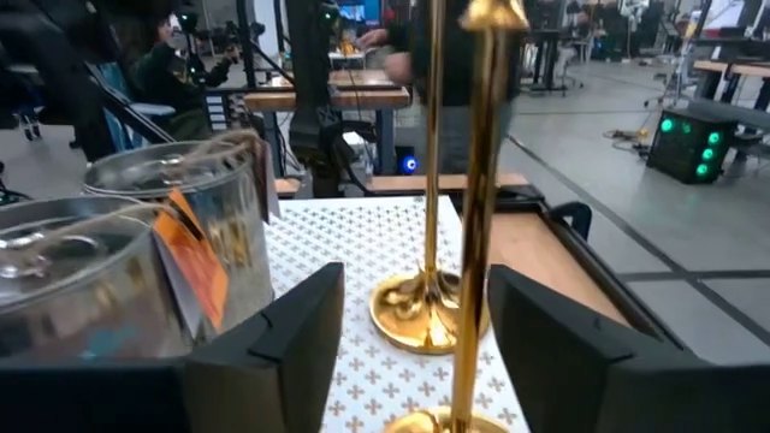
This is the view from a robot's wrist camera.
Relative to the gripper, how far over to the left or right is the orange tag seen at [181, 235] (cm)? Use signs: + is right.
-8.5
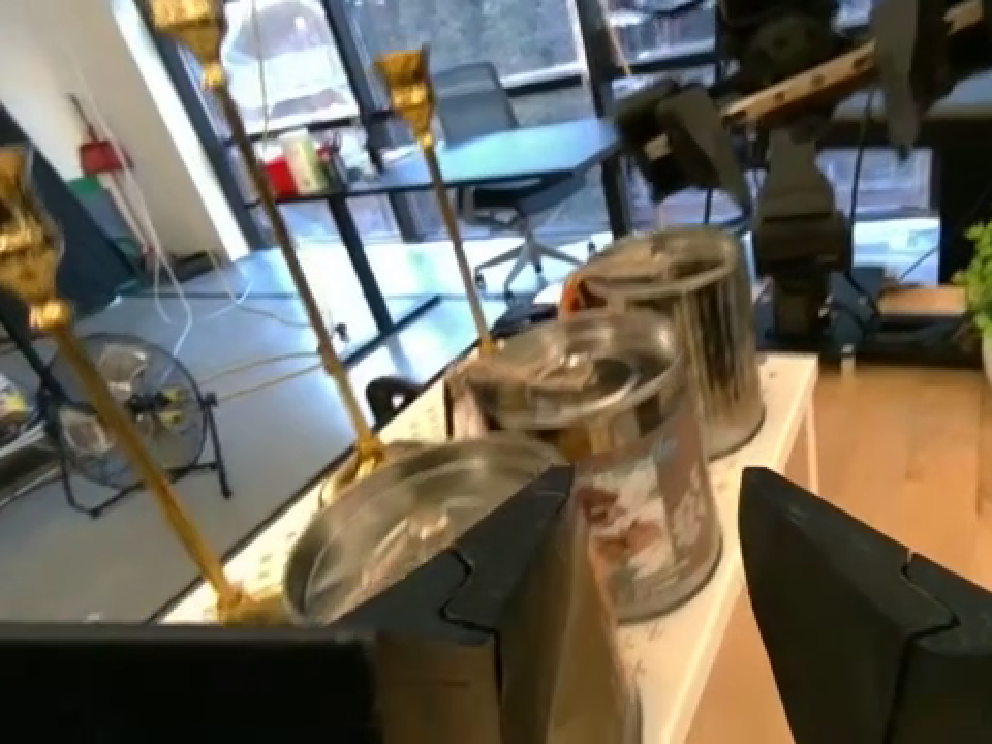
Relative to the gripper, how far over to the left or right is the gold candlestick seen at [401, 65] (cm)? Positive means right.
-10.4
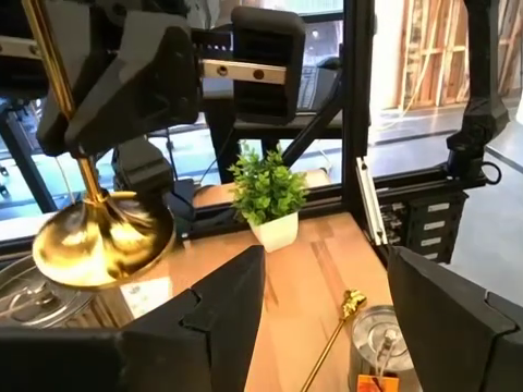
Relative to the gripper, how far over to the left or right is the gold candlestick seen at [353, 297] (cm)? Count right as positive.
+6.9
